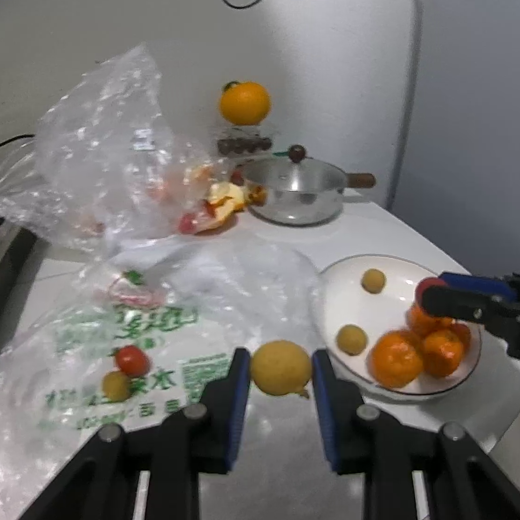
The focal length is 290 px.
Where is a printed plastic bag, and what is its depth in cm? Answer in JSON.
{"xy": [132, 330], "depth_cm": 25.6}
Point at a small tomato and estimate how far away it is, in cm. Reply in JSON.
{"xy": [132, 359], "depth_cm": 20.8}
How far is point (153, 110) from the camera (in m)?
0.294
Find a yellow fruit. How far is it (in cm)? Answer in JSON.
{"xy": [281, 366], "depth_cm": 11.1}
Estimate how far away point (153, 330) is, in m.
0.258
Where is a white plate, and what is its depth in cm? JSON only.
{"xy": [342, 277], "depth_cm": 30.3}
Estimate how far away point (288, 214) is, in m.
0.399
